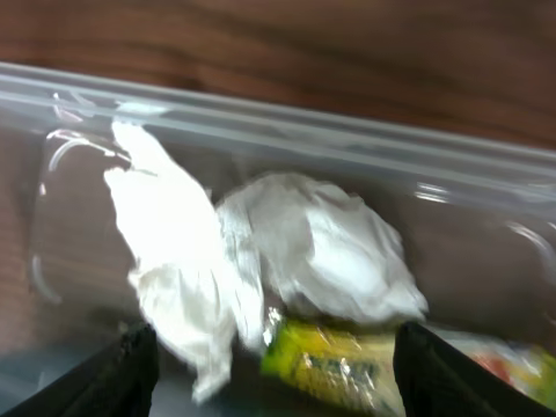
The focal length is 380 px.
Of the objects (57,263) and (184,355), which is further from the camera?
(57,263)

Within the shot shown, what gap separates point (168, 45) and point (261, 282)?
146 mm

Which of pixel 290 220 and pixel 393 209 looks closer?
pixel 290 220

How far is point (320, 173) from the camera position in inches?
7.84

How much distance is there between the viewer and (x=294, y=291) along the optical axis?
0.557 feet

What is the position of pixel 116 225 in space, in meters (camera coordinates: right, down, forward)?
(-0.095, 0.010, 0.218)

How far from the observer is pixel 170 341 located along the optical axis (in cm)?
18.8

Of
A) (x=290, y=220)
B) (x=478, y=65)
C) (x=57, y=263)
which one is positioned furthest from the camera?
(x=57, y=263)

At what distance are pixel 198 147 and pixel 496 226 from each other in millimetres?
159

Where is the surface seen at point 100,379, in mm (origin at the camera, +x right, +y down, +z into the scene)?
(-32, 30, 66)

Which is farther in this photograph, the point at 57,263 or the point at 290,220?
the point at 57,263

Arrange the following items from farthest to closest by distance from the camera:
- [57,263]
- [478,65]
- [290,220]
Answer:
1. [57,263]
2. [478,65]
3. [290,220]

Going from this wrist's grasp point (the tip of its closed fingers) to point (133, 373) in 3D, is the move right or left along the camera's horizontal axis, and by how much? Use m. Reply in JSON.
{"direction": "left", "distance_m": 0.029}

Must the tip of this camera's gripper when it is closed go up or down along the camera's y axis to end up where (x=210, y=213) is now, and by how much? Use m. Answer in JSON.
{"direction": "up", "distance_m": 0.031}

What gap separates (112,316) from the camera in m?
0.220

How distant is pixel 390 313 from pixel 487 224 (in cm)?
6.6

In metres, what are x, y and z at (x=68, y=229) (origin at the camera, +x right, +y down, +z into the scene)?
(-0.126, 0.013, 0.224)

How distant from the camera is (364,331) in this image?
0.171 m

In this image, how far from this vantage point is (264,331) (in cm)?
17.2

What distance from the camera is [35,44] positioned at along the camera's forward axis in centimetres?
23.2

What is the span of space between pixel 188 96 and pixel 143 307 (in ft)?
0.387

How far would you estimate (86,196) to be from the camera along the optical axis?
0.222 meters

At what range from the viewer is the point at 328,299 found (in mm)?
170

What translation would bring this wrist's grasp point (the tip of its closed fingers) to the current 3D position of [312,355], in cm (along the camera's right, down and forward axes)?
(1.8, 3.3, 7.7)

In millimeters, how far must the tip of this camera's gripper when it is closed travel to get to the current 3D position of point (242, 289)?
78

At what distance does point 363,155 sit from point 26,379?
0.808 feet

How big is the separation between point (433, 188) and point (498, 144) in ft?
0.121
